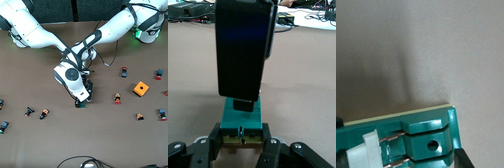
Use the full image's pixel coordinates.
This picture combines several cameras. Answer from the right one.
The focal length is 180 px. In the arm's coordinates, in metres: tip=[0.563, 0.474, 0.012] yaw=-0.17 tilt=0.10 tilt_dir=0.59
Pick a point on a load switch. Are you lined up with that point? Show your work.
Load switch: pixel (402, 140)
Spot straight below the gripper: (401, 155)
Gap right in the picture ≈ 0.001 m
Gap up in the picture ≈ 0.017 m
Picture right, in the arm's axes = (cos(yaw), sin(yaw)) = (cos(-0.17), sin(-0.17)) = (0.986, -0.169)
Picture up, in the arm's axes = (-sin(yaw), cos(yaw)) = (0.169, 0.986)
Move = gap right × picture right + gap up × picture up = 0.001 × (0.986, -0.169) + 0.017 × (0.169, 0.986) = (0.004, 0.017) m
Target = tip + move = (0.563, 0.474) + (0.004, 0.017) = (0.567, 0.491) m
Length of the move = √(0.004² + 0.017²) = 0.017 m
Lined up (within 0.02 m)? 0.017 < 0.02, so yes
